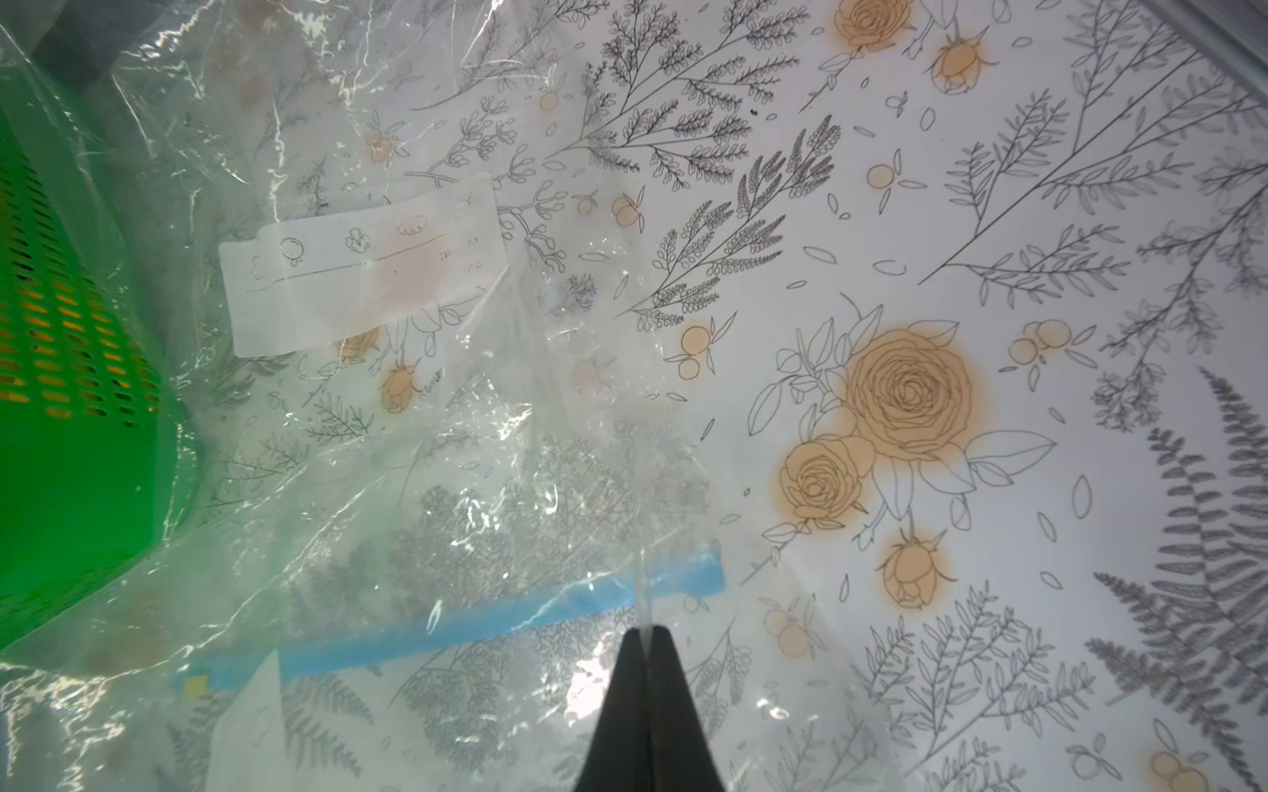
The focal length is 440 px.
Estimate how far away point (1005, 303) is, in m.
0.152
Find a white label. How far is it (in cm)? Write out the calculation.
Pixel: (327, 276)
Endpoints: (349, 213), (377, 325)
Size in pixels = sqrt((377 - 349)^2 + (325 - 213)^2) = 115 px
Physical size ≈ 5.7 cm
Distance from the camera = focal length * physical size / size in pixels = 440 * 5.7 / 115 = 21.8 cm
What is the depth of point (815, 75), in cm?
17.9
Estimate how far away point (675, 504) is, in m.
0.170
